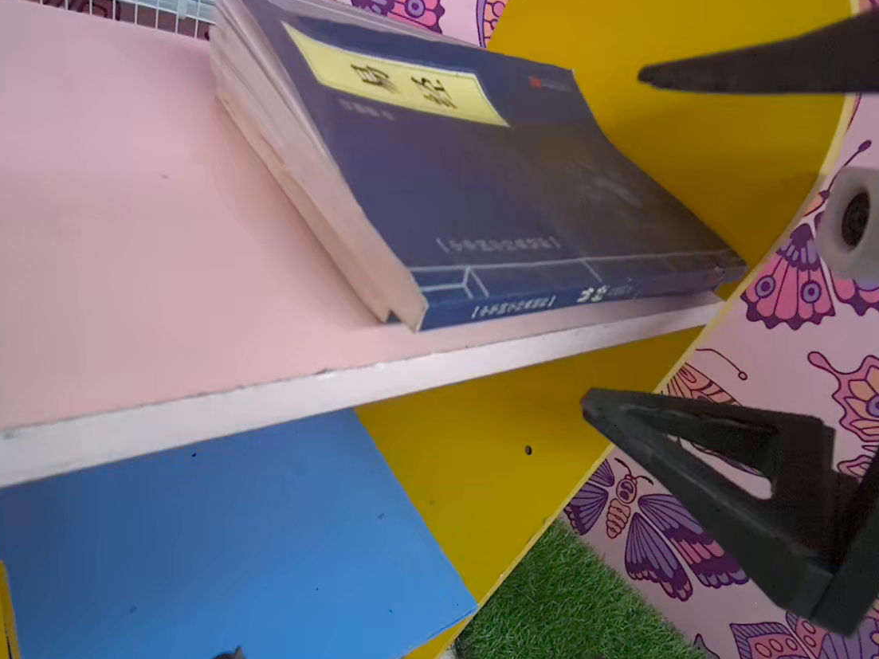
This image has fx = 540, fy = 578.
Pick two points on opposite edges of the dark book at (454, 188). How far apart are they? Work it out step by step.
Actual size ≈ 20.2 cm
Edge pixels: (238, 125), (743, 273)
Size in pixels = sqrt((743 - 238)^2 + (273 - 125)^2) = 526 px
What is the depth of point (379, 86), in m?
0.176
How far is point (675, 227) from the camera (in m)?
0.219
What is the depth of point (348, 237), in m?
0.135
